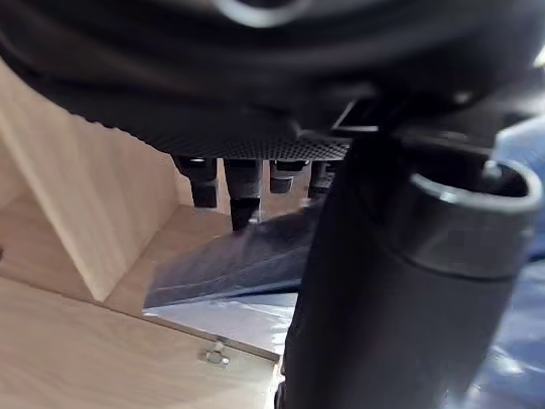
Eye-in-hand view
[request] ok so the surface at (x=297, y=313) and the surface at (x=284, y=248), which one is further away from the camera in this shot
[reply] The surface at (x=284, y=248)
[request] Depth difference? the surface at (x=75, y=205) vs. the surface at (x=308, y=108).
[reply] Approximately 41.1 cm
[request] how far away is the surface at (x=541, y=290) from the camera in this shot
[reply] Approximately 11.6 cm
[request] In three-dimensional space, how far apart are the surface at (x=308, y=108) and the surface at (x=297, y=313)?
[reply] Approximately 4.5 cm
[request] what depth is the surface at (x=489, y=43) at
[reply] Approximately 4.1 cm
